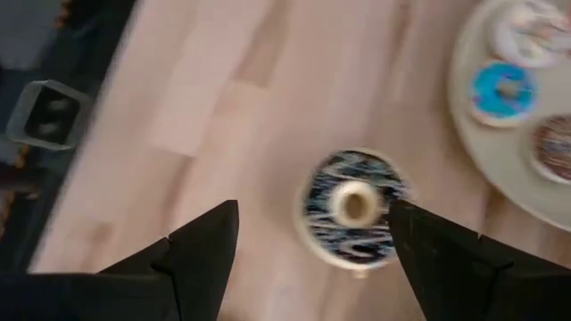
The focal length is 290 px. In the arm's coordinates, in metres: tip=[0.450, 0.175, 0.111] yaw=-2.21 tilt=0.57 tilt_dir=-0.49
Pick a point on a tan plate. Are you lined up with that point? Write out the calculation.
Tan plate: at (526, 169)
Where the gripper would land: (317, 214)
Gap right in the picture ≈ 0.155 m
Gap up in the picture ≈ 0.033 m
Picture right, in the arm's axes = (cos(yaw), sin(yaw)) = (cos(-2.21), sin(-2.21)) = (-0.597, -0.803)
Picture up, in the arm's axes = (-sin(yaw), cos(yaw)) = (0.803, -0.597)
Move = gap right × picture right + gap up × picture up = 0.155 × (-0.597, -0.803) + 0.033 × (0.803, -0.597) = (-0.066, -0.144) m
New position = tip + move = (0.450, 0.175) + (-0.066, -0.144) = (0.384, 0.031) m
Distance to move = √((-0.066)² + (-0.144)²) = 0.158 m
Lined up (within 0.02 m)? 0.158 ≥ 0.02, so no
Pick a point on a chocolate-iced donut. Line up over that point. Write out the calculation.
Chocolate-iced donut: at (351, 209)
Where the gripper would land: (317, 214)
Gap right in the picture ≈ 0.023 m
Gap up in the picture ≈ 0.002 m
Picture right, in the arm's axes = (cos(yaw), sin(yaw)) = (cos(-2.21), sin(-2.21)) = (-0.597, -0.803)
Picture up, in the arm's axes = (-sin(yaw), cos(yaw)) = (0.803, -0.597)
Move = gap right × picture right + gap up × picture up = 0.023 × (-0.597, -0.803) + 0.002 × (0.803, -0.597) = (-0.012, -0.020) m
New position = tip + move = (0.450, 0.175) + (-0.012, -0.020) = (0.438, 0.155) m
Distance to move = √((-0.012)² + (-0.020)²) = 0.023 m
Lined up to begin with (within 0.02 m)? 0.023 ≥ 0.02, so no
